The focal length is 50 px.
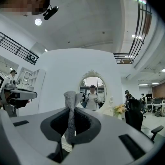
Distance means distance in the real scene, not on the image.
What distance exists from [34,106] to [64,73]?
4.465 feet

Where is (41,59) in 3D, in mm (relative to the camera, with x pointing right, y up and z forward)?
(-2100, 1243, 1877)

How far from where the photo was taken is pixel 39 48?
9.356 ft

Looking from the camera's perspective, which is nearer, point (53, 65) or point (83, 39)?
point (53, 65)

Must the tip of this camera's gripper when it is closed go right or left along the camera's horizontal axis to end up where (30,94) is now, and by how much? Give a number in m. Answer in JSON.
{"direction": "left", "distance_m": 0.158}

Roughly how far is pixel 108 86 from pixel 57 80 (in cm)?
106.6

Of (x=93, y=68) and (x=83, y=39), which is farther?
(x=83, y=39)

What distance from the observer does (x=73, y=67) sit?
40.82 inches

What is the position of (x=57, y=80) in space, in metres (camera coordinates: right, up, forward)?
(-0.608, 0.053, 1.069)

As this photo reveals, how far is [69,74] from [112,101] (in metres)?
0.909

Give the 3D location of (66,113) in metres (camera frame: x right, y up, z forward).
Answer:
(-0.030, -0.063, 0.083)

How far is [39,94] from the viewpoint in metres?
1.112

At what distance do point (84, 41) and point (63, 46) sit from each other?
2181mm

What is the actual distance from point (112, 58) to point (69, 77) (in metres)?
0.950

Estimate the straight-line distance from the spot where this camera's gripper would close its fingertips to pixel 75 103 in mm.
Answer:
14

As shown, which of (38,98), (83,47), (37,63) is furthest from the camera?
(83,47)

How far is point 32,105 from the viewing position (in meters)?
0.848

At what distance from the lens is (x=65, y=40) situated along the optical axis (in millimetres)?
3524

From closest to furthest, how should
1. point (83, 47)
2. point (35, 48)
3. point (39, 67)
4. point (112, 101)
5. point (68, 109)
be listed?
point (68, 109) → point (112, 101) → point (39, 67) → point (35, 48) → point (83, 47)

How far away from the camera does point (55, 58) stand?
1.413 m

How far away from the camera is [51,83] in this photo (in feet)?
3.642

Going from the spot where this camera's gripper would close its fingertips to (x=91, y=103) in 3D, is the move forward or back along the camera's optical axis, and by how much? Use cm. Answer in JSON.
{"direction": "forward", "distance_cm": 63.8}

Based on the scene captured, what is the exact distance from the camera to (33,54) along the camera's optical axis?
2.446m

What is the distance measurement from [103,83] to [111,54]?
0.664 meters

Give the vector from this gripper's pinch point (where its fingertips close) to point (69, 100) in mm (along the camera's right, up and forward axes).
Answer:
(-2, 13, 1)

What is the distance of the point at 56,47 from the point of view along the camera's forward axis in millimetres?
4009

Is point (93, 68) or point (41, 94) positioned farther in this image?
point (41, 94)
